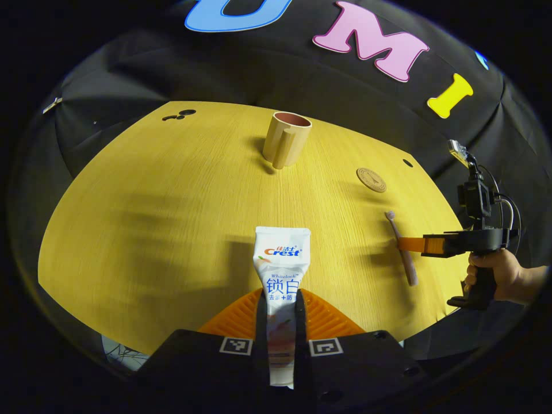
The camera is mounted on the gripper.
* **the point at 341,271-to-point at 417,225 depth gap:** 12 cm
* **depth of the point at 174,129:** 38 cm
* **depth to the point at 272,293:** 12 cm
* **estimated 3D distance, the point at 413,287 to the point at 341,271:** 17 cm
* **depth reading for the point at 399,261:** 27 cm
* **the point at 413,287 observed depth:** 24 cm
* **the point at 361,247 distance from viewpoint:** 27 cm
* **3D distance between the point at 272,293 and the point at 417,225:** 42 cm
